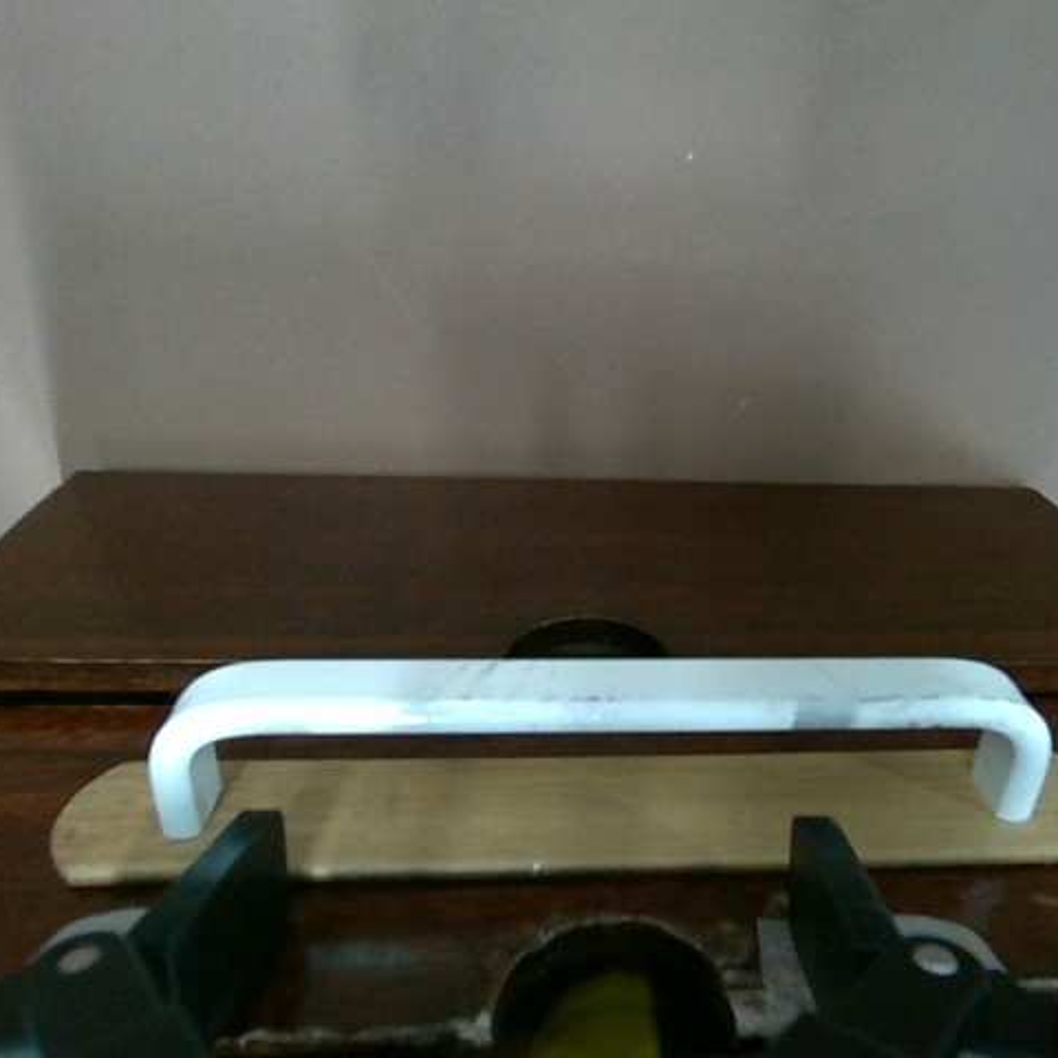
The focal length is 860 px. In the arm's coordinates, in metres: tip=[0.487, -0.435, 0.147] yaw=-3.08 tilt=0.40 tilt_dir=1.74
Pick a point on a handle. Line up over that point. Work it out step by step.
Handle: pixel (587, 702)
Going straight down, the gripper lands at: (539, 861)
Gap right in the picture ≈ 0.010 m
Gap up in the picture ≈ 0.035 m
Picture right, in the arm's axes = (cos(yaw), sin(yaw)) = (cos(-3.08), sin(-3.08)) = (-0.998, -0.062)
Picture up, in the arm's axes = (-sin(yaw), cos(yaw)) = (0.062, -0.998)
Move = gap right × picture right + gap up × picture up = 0.010 × (-0.998, -0.062) + 0.035 × (0.062, -0.998) = (-0.008, -0.036) m
Goal = tip + move = (0.487, -0.435) + (-0.008, -0.036) = (0.479, -0.471) m
Length of the move = √((-0.008)² + (-0.036)²) = 0.037 m
Lined up before moving (within 0.02 m)? 0.037 ≥ 0.02, so no
